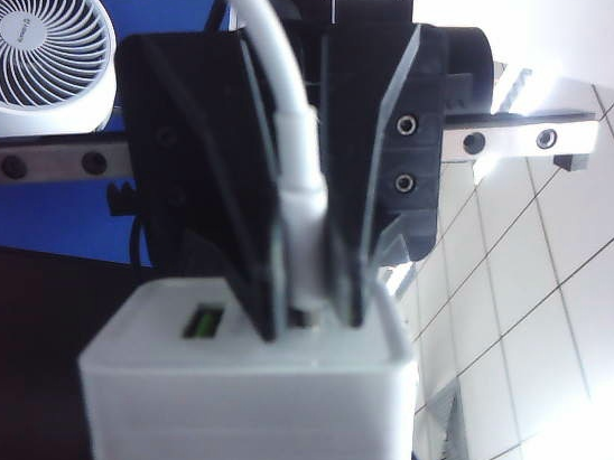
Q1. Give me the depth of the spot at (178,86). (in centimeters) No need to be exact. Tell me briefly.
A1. Somewhere near 12cm.

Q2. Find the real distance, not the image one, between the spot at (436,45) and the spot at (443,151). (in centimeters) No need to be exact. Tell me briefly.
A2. Looks like 3cm.

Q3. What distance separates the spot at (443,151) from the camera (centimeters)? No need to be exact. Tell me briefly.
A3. About 15cm from the camera.

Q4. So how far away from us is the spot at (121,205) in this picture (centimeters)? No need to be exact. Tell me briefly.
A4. Estimated at 15cm.

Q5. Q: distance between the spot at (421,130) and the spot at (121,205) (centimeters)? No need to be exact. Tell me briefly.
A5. Close to 9cm.

